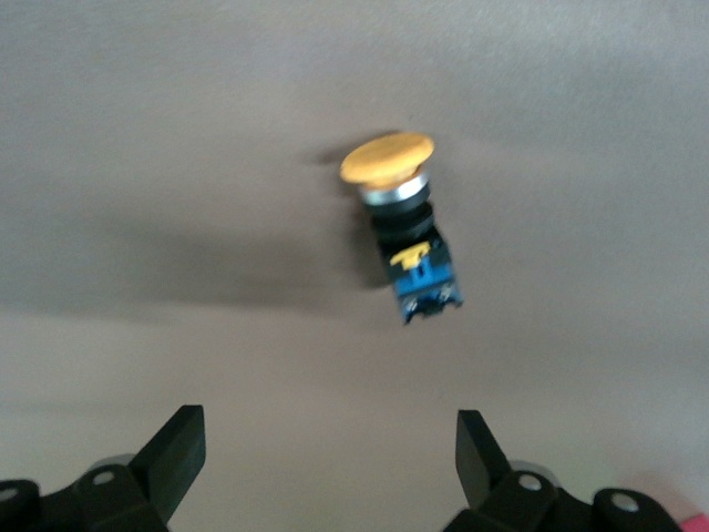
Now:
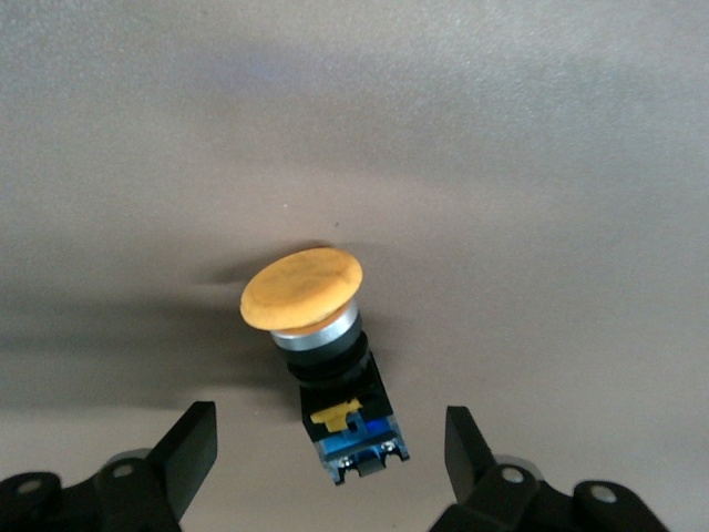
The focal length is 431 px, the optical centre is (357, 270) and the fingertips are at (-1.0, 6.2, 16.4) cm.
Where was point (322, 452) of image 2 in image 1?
[396, 293]
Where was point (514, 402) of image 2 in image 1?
[546, 287]
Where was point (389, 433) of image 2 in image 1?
[448, 281]
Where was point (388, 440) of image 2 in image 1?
[447, 287]
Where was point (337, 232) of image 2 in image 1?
[412, 123]
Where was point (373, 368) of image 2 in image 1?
[436, 228]
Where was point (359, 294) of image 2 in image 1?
[430, 163]
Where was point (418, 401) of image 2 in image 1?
[466, 278]
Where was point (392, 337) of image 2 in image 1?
[449, 216]
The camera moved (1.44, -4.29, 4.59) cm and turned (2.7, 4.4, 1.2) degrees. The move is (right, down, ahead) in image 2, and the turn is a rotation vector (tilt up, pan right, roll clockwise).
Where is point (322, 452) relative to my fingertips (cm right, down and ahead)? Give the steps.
Same point in image 1: (396, 293)
Lens distortion: small
Corrected for the turn = (396, 293) rotated by (-2.7, -4.4, -1.2) degrees = (364, 313)
Shift in y = 313 − 452 = -139 px
Pixels from centre = 313 − 270 = 43 px
Depth = (focal length × move down − pixels from centre × move ahead) ÷ shift = (431 × (-4.29) − 43 × 4.59) ÷ (-139) = (-1848.99 − 197.37) ÷ (-139) = -2046.36 ÷ (-139) = 14.7 cm
Right of the camera = (x − centre x) × depth ÷ focal length = (322 − 357) × 14.7 ÷ 431 = -1.2 cm
Down from the camera = (y − centre y) × depth ÷ focal length = (452 − 270) × 14.7 ÷ 431 = 6.2 cm
Offset = (right, down, depth) − fingertips = (-1.2, 6.2, 14.7) − (-1.0, 6.2, 16.4) = (-0.2, 0.0, -1.7) cm
If I closed now, would that point be between the fingertips? yes
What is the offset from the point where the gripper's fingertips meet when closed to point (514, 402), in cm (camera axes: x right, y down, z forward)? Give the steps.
Same point in image 1: (546, 287)
Lens distortion: small
Corrected for the turn = (546, 287) rotated by (-2.7, -4.4, -1.2) degrees = (509, 303)
Shift in y = 303 − 402 = -99 px
Pixels from centre = 303 − 270 = 33 px
Depth = (focal length × move down − pixels from centre × move ahead) ÷ shift = (431 × (-4.29) − 33 × 4.59) ÷ (-99) = (-1848.99 − 151.47) ÷ (-99) = -2000.46 ÷ (-99) = 20.2 cm
Right of the camera = (x − centre x) × depth ÷ focal length = (514 − 357) × 20.2 ÷ 431 = 7.4 cm
Down from the camera = (y − centre y) × depth ÷ focal length = (402 − 270) × 20.2 ÷ 431 = 6.2 cm
Offset = (right, down, depth) − fingertips = (7.4, 6.2, 20.2) − (-1.0, 6.2, 16.4) = (8.4, 0.0, 3.8) cm
If I closed now, would that point be between the fingertips? no
